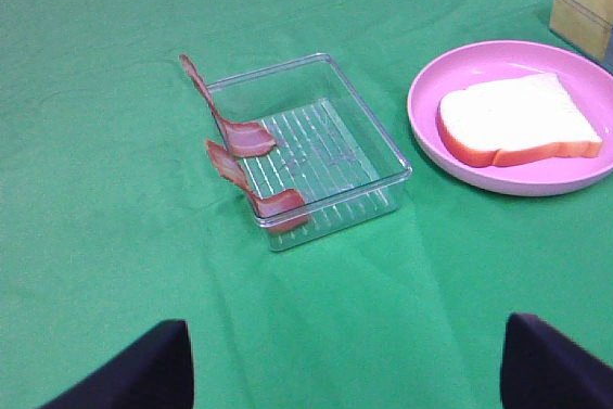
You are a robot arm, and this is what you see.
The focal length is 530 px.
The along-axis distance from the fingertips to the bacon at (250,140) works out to 17 in.
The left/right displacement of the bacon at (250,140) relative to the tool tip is 3 in left.
